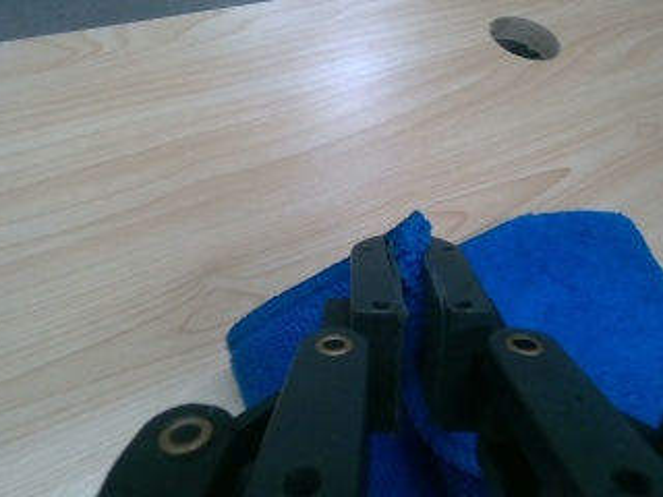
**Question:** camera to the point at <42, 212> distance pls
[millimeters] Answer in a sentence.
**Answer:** From the viewpoint of this photo, the point at <42, 212> is 184 mm away.

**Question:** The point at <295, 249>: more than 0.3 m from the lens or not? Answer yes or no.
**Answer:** no

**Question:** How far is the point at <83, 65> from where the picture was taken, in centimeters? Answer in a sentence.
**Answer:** The point at <83, 65> appears at a camera distance of 23.3 cm.

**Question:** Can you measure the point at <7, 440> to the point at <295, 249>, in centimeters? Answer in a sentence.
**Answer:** Measured point to point, the point at <7, 440> and the point at <295, 249> are 11.1 cm apart.

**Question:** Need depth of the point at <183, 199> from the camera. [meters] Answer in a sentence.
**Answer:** The distance from the camera to the point at <183, 199> is 0.194 m.

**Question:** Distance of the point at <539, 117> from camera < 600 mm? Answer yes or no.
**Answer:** yes

